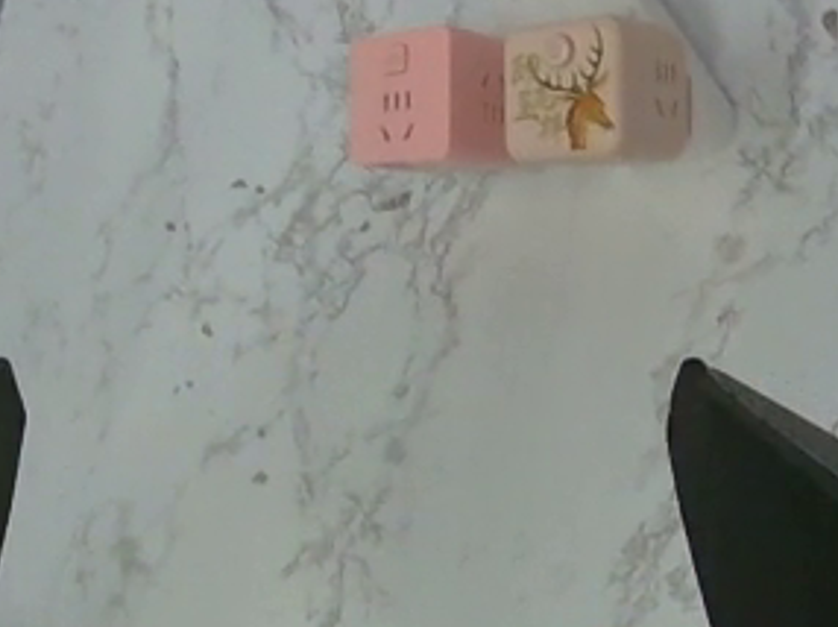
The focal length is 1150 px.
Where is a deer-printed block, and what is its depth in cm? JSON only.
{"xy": [602, 86], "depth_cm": 44.7}
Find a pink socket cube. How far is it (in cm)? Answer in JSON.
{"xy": [426, 86], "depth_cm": 50.4}
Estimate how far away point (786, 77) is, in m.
0.500
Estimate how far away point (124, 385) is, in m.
0.727
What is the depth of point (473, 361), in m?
0.564
